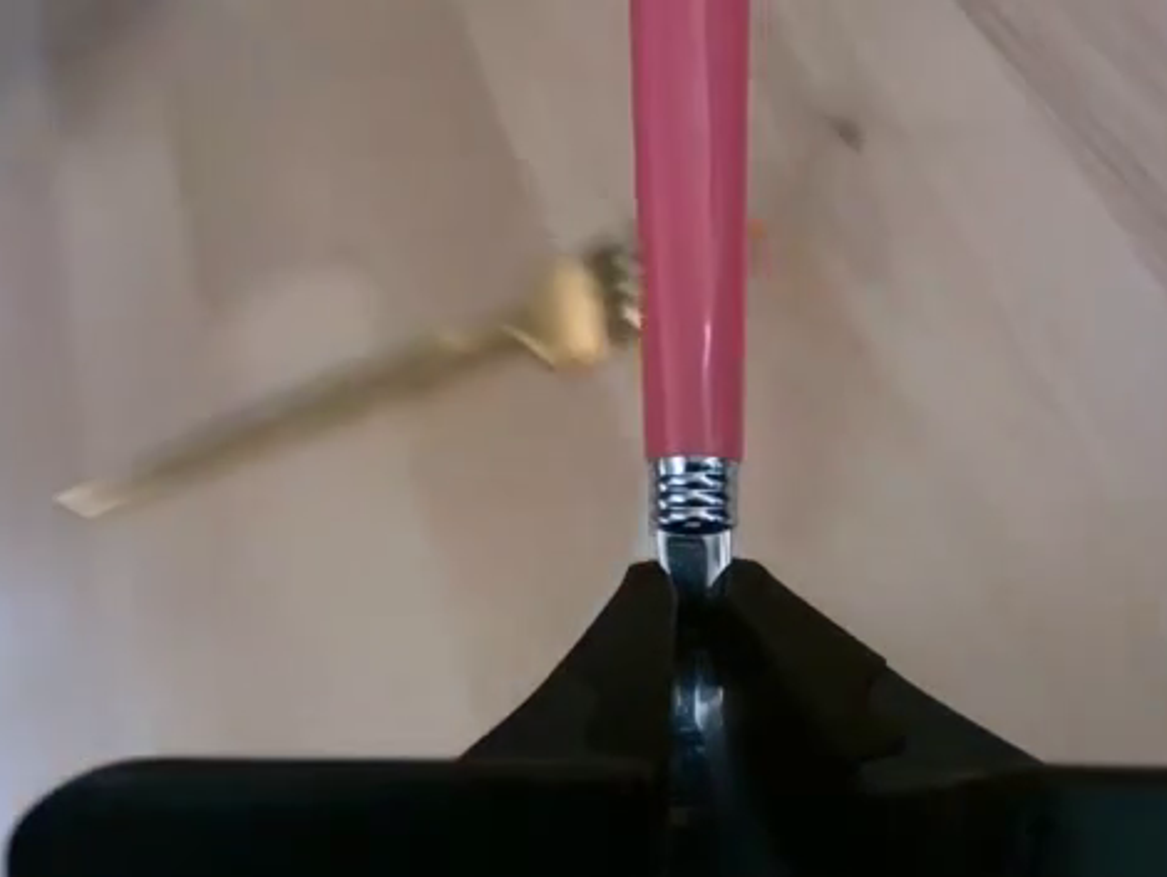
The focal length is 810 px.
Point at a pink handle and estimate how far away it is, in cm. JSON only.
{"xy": [693, 224], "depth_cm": 10.6}
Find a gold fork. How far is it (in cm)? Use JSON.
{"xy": [351, 386], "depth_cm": 18.5}
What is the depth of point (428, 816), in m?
0.04
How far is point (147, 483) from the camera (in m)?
0.20
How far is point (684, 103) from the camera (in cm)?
10.7
